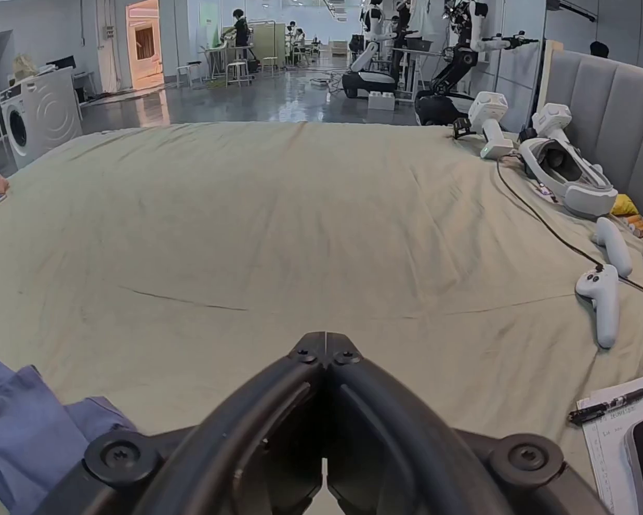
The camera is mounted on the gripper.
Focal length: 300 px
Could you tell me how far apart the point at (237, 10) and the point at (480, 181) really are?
Approximately 6.90 m.

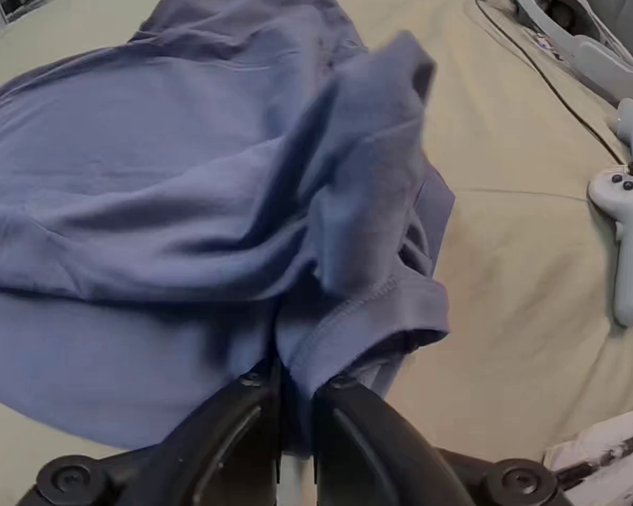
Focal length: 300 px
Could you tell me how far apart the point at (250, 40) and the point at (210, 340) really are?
Approximately 0.21 m.

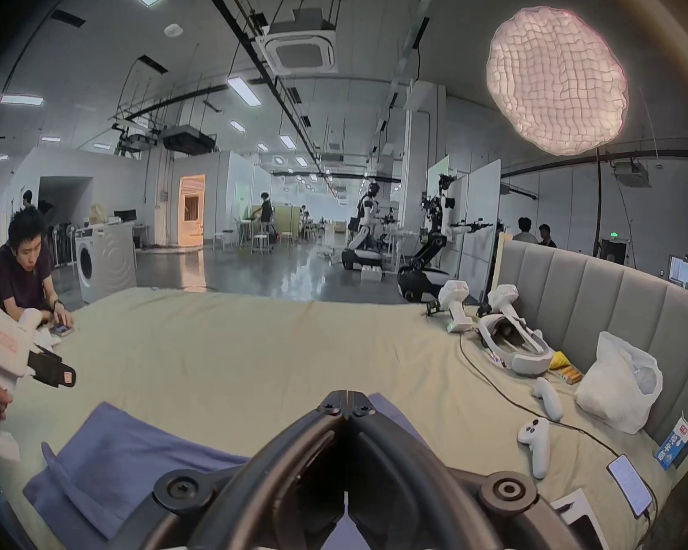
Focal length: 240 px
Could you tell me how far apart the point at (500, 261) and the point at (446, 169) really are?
Approximately 2.95 m.

